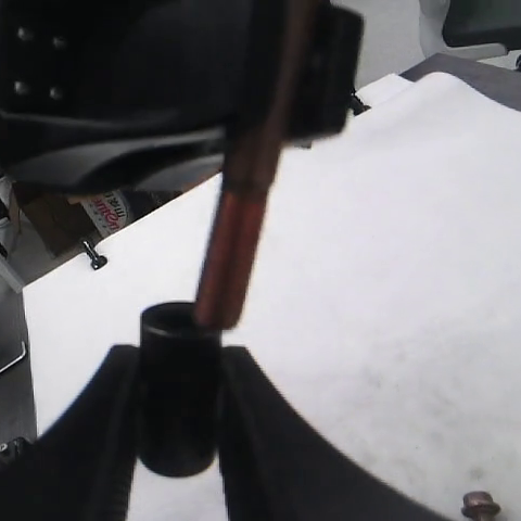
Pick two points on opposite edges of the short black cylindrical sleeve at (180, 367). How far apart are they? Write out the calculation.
Real size ≈ 3.6 cm
Edge pixels: (180, 302), (180, 477)
Apparent size = 477 - 302 = 175 px
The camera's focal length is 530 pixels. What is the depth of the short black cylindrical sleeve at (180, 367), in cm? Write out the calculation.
Depth = focal length × real size / apparent size = 530 × 3.6 / 175 = 10.9 cm
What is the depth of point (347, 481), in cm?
6.9
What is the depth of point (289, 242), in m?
0.573
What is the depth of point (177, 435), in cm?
10.8
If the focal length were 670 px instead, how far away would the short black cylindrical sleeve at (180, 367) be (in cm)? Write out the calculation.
Depth = focal length × real size / apparent size = 670 × 3.6 / 175 = 13.8 cm
